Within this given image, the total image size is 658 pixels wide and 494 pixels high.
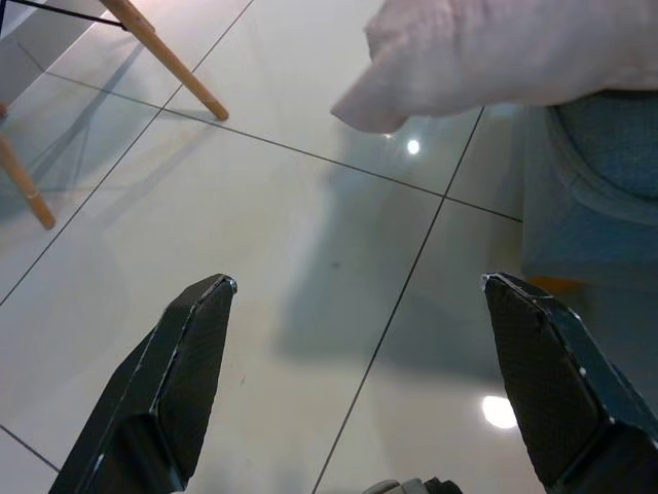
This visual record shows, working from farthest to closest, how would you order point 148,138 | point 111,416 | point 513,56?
point 148,138, point 513,56, point 111,416

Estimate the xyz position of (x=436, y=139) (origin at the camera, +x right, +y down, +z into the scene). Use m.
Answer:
(0.187, -0.186, 0.756)

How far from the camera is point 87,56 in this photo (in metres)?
1.029

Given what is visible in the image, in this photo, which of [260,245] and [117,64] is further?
[117,64]

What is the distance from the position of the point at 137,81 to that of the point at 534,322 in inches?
41.73

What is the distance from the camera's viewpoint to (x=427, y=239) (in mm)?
674

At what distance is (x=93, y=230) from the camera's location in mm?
794

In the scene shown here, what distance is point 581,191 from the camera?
272 millimetres

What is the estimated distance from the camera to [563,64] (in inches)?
7.39

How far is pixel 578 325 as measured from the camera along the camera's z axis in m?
0.078

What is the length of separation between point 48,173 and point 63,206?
0.099 metres

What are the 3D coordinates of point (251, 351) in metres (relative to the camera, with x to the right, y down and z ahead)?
(-0.118, 0.159, 0.633)

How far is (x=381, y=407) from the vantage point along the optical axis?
0.571 meters

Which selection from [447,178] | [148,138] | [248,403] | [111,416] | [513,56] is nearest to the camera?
[111,416]

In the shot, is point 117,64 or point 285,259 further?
point 117,64

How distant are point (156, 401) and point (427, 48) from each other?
0.191 metres

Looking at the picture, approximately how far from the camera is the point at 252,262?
0.705 m

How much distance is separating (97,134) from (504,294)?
3.245 feet

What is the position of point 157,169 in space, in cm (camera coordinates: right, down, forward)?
(-33.7, -14.6, 83.0)

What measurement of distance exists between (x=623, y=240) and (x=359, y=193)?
0.452m

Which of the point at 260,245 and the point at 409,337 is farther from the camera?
the point at 260,245

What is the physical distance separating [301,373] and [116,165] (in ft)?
1.870

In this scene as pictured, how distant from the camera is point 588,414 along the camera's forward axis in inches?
2.65
